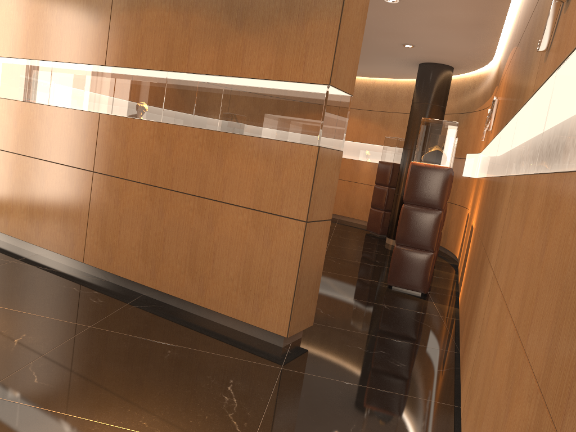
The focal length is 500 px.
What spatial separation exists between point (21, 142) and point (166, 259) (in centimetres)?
214

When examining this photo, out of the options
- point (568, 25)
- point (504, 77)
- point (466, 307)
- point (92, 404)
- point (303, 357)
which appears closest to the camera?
point (568, 25)

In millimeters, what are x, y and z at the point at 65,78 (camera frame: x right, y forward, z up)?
(-2026, 4542, 1252)

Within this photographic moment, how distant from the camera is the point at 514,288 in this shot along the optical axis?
1.81 metres

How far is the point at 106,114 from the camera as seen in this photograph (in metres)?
4.30

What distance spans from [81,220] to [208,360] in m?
2.08

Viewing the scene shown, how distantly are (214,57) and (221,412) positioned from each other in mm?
2476

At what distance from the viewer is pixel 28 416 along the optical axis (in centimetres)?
229

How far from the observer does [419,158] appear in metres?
5.66

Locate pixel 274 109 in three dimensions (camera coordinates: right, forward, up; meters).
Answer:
(-0.09, 3.48, 0.74)

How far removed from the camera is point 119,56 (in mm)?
4194

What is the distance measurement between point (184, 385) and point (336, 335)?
5.05ft

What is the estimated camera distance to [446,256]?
29.1 ft

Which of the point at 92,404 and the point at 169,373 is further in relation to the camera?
the point at 169,373

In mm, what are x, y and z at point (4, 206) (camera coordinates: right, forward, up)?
(-2875, 5054, 100)

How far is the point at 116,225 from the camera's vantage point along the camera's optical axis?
4.28m

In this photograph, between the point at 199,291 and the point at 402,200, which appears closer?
the point at 199,291

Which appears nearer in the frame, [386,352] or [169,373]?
[169,373]

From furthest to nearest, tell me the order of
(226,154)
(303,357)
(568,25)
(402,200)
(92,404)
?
1. (402,200)
2. (226,154)
3. (303,357)
4. (92,404)
5. (568,25)

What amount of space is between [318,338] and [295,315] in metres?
0.46

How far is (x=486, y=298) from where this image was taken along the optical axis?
8.86ft

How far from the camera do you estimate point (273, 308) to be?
11.6 ft

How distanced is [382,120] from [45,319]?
911 cm
